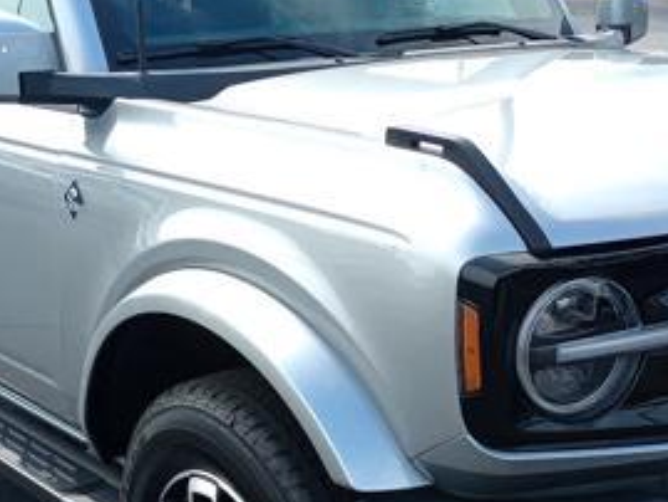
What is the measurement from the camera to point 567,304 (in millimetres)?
2495

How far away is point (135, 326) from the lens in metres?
3.28

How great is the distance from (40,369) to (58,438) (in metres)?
0.24

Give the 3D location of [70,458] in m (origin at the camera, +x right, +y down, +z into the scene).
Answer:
(-0.68, 0.54, 3.72)

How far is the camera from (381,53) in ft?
12.7

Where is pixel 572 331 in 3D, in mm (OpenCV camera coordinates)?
(422, 143, 2501)

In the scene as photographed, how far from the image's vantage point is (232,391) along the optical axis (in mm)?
2923

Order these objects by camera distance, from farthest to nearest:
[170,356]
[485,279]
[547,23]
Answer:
[547,23], [170,356], [485,279]

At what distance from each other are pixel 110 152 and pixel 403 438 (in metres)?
1.17

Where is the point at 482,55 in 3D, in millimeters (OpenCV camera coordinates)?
(418, -545, 3991)

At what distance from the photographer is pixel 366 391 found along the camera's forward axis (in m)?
2.62

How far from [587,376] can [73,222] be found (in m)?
1.45

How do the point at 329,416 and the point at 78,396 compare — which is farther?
the point at 78,396

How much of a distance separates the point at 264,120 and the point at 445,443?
3.00 ft

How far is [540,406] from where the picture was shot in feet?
8.11

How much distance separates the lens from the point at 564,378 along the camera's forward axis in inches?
99.4

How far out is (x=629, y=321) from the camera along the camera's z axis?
2.52 meters

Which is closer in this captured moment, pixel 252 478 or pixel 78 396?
pixel 252 478

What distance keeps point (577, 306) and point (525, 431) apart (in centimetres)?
24

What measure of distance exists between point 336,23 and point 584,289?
5.55ft

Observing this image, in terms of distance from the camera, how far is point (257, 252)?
284cm

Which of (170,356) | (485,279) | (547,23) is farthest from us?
(547,23)

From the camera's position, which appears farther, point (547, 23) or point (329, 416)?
point (547, 23)
